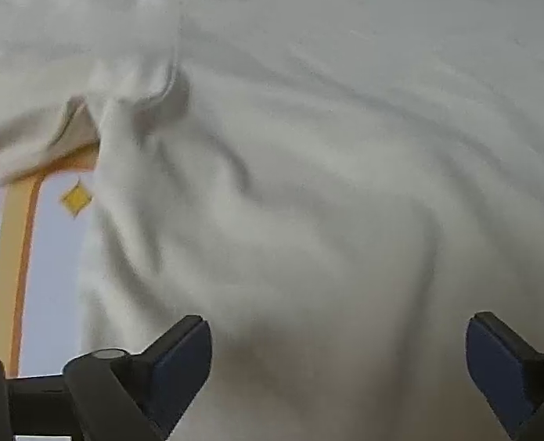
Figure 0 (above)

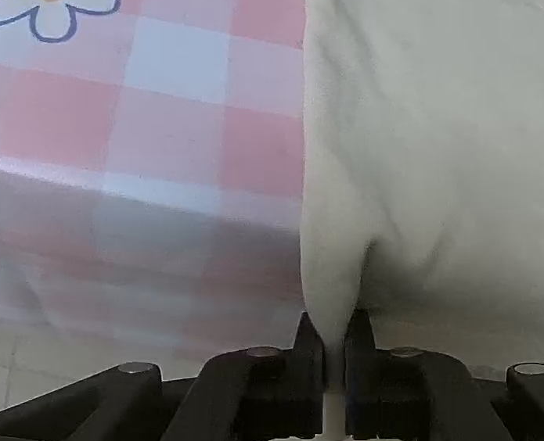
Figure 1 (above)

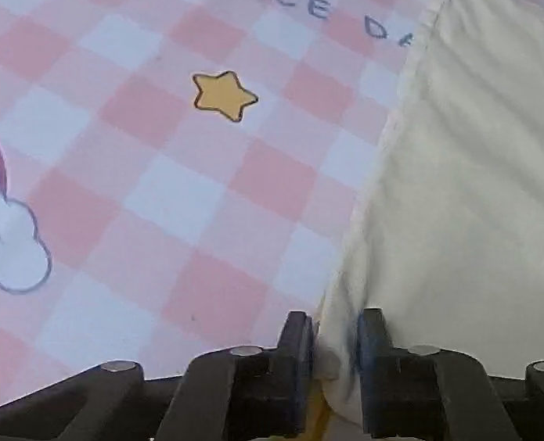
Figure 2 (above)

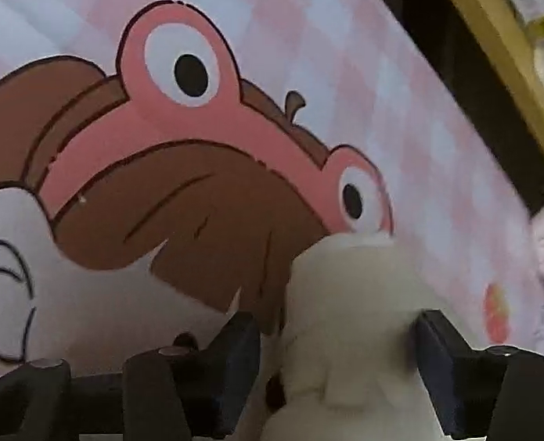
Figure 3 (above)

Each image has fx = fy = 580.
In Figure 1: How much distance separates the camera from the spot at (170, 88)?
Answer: It's roughly 141 millimetres from the lens.
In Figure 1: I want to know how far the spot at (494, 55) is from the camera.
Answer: Around 188 millimetres.
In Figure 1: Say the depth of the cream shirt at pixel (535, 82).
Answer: 189 millimetres, roughly.
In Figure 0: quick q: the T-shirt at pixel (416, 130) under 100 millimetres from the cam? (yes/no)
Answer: No.
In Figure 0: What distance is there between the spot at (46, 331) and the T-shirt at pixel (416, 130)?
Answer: Approximately 177 millimetres.
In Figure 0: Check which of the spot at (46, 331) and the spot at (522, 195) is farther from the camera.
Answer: My answer is the spot at (522, 195).
